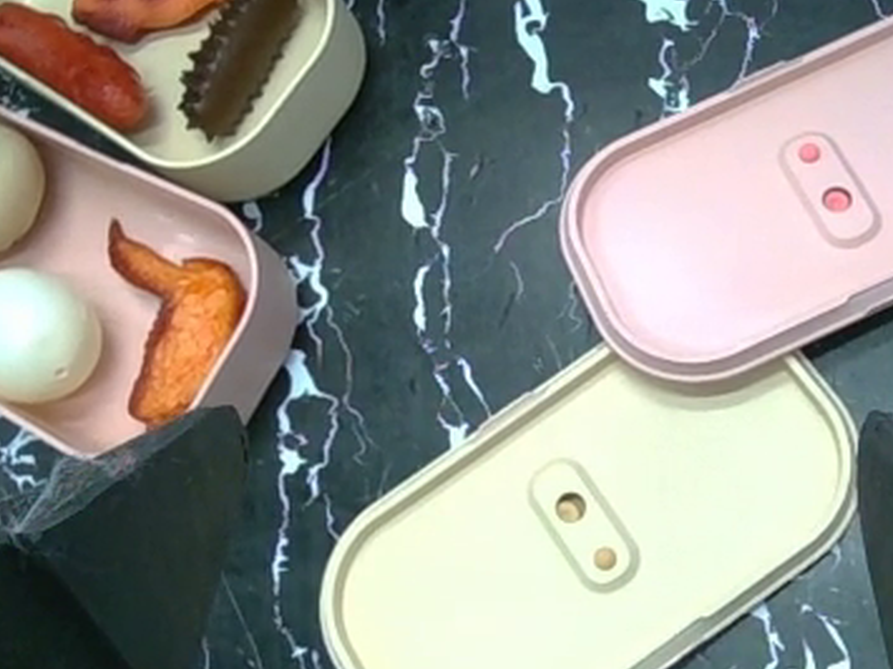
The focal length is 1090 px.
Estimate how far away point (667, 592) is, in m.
0.35
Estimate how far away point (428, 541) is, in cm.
37.5
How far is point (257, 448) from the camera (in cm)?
40.8
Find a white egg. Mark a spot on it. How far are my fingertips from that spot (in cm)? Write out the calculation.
Where the fingertips would meet: pixel (540, 435), depth: about 14.9 cm
White egg: pixel (28, 325), depth: about 39.0 cm
Ahead = object depth - fingertip depth = 39.0 - 14.9 = 24.1 cm
Right of the fingertips: about -19.7 cm
Down from the fingertips: about -1.0 cm
Total distance = sqrt(ahead^2 + right^2 + down^2) = sqrt(24.1^2 + (-19.7)^2 + (-1.0)^2) = 31.1 cm
